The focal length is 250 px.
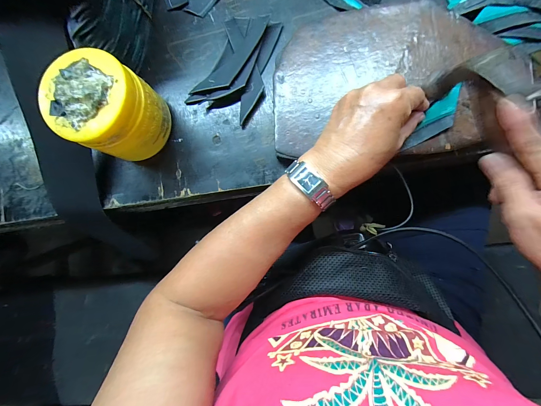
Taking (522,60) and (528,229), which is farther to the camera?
(522,60)

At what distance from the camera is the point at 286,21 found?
0.318m

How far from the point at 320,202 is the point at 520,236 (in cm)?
17.5

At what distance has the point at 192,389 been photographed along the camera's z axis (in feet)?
0.618

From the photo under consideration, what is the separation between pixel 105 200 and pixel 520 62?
0.505 metres

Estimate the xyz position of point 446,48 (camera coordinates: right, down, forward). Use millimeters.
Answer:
(195, -170, 277)

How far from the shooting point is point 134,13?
11.97 inches

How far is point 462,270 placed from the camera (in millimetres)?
373

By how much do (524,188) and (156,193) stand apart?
1.255ft

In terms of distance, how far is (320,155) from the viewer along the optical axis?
23.5 centimetres

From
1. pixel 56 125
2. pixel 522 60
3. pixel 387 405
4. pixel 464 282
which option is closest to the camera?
pixel 387 405

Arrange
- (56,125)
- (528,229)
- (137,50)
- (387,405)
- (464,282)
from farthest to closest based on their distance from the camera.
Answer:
1. (464,282)
2. (137,50)
3. (56,125)
4. (528,229)
5. (387,405)

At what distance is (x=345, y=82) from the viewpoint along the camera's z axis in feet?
0.945

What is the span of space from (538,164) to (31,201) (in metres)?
0.564

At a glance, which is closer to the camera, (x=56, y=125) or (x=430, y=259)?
(x=56, y=125)

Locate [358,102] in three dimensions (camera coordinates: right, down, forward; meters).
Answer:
(0.077, -0.088, 0.219)

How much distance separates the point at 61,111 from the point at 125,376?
0.239m

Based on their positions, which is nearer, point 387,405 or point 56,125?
point 387,405

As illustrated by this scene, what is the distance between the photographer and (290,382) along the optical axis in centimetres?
17.4

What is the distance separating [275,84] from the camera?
298 mm

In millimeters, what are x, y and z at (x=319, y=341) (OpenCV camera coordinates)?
(41, 115, 207)

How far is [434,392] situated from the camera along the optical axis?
163 millimetres

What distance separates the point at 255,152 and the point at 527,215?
0.269 m
